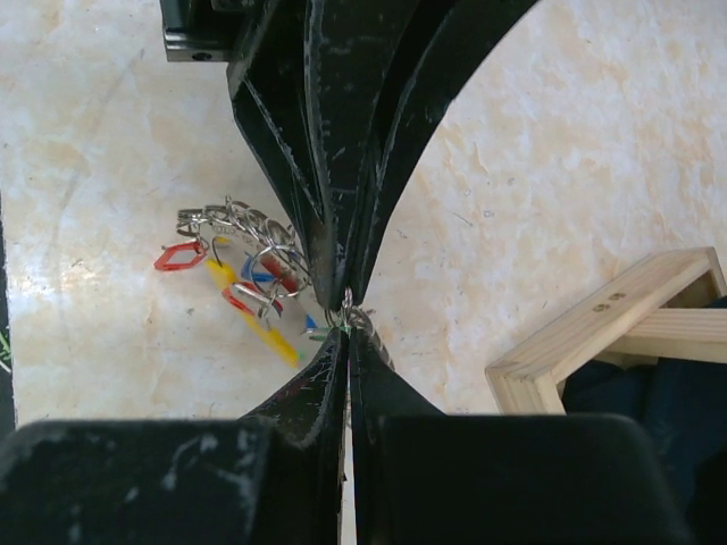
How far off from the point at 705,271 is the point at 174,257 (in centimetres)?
42.1

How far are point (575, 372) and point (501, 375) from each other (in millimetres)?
80

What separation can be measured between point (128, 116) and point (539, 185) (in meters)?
0.307

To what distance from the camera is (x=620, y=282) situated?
1.277 ft

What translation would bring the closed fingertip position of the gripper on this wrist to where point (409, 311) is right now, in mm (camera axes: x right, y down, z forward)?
(36, 5, 165)

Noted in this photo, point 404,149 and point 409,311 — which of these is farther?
point 409,311

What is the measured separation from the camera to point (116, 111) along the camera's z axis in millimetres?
245

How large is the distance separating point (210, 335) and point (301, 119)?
164mm

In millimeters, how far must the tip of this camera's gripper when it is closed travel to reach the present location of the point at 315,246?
33

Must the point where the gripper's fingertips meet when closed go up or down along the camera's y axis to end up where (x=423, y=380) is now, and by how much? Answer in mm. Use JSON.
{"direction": "down", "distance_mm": 54}

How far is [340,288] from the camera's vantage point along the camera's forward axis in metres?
0.148

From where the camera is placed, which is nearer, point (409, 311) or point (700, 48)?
point (409, 311)

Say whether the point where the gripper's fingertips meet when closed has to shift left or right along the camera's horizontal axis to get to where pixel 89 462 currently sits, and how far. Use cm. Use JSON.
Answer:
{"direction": "left", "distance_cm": 1.6}

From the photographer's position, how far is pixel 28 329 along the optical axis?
22.2 centimetres

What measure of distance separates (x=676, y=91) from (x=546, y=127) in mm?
204

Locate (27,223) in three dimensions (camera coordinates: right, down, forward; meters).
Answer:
(-0.172, -0.027, 0.225)

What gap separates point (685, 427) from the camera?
12.36 inches

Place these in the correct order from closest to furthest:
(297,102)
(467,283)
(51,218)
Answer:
1. (297,102)
2. (51,218)
3. (467,283)

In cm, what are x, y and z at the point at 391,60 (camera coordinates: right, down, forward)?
(0.6, -4.5, 9.2)

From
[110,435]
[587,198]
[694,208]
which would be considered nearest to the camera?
[110,435]

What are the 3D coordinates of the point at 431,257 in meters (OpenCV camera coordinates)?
(0.049, -0.014, 0.324)

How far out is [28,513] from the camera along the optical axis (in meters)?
0.029

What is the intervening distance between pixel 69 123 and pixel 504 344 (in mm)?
320

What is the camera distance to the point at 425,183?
327mm

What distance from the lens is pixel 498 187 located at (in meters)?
0.355

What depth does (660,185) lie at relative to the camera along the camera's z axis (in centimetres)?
44.3

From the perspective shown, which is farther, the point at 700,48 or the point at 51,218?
the point at 700,48
